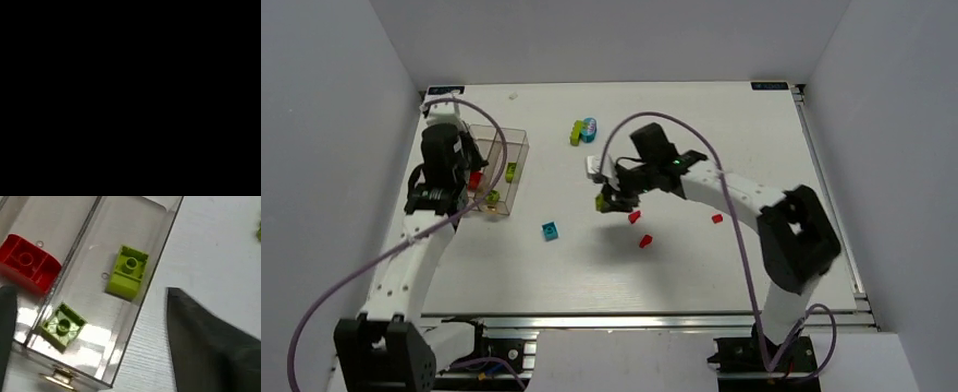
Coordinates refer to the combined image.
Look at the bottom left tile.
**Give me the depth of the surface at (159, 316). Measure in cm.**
40.8

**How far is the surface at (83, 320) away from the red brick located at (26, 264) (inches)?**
3.0

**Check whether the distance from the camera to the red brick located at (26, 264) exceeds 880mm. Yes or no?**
No

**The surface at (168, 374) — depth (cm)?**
39.3

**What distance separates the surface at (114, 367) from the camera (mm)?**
382

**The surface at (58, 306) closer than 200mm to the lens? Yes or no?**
No

